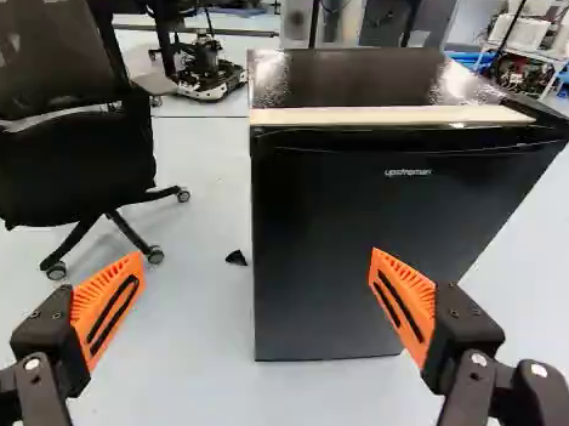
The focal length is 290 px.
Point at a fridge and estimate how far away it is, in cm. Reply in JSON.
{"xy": [379, 221], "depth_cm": 49.1}
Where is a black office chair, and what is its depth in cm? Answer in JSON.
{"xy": [75, 162], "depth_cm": 88.6}
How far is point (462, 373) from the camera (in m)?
0.100
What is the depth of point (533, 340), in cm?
94.0
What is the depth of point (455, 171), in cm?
42.7
